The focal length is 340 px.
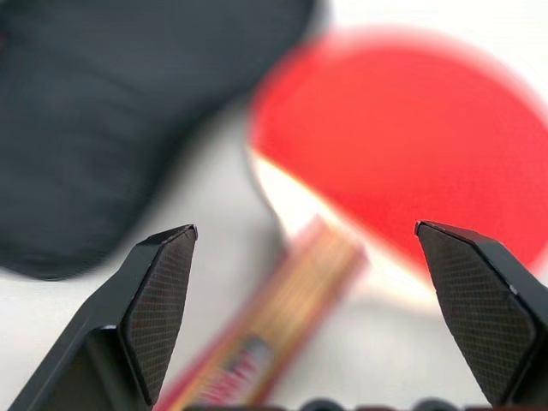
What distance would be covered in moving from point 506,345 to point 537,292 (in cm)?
1.2

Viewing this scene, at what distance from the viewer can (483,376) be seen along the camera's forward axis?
7.2cm

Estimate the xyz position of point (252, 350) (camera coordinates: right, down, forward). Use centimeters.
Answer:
(-0.7, 5.8, 13.4)

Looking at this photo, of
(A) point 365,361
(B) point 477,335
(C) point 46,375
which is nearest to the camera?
(C) point 46,375

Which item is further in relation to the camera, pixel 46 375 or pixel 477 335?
pixel 477 335

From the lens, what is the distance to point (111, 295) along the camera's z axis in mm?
65

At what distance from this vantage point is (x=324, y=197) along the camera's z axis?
179mm

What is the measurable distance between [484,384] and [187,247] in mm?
80

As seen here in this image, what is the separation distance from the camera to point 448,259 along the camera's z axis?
88mm

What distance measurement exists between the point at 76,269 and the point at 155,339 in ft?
0.39

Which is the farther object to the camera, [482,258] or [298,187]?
[298,187]

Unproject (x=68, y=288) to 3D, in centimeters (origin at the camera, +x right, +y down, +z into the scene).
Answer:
(-9.9, 4.1, 16.6)

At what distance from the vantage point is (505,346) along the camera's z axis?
0.214 ft

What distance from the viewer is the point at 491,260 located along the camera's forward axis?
7.1 centimetres

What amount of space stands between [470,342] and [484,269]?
0.02 m

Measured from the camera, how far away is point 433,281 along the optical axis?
9.8 centimetres

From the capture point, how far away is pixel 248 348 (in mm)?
134

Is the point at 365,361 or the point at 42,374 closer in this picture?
the point at 42,374

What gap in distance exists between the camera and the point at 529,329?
0.06m

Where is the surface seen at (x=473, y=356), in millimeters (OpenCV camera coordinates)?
(47, 35, 76)

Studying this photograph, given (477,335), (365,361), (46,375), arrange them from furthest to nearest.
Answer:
(365,361) > (477,335) > (46,375)

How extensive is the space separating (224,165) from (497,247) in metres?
0.15

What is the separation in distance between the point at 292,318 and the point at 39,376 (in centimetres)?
10.2
